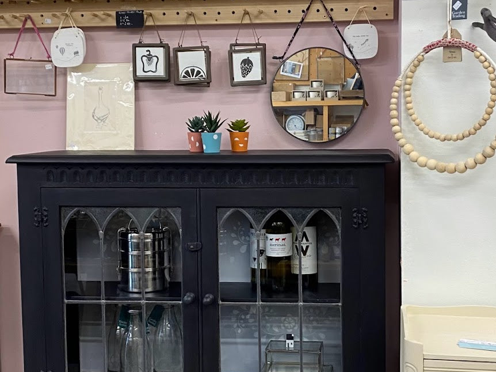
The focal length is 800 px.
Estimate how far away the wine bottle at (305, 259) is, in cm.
249.4
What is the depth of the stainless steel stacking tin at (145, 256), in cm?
255.9
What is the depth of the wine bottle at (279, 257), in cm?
250.8
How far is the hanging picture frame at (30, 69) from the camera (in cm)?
288.9
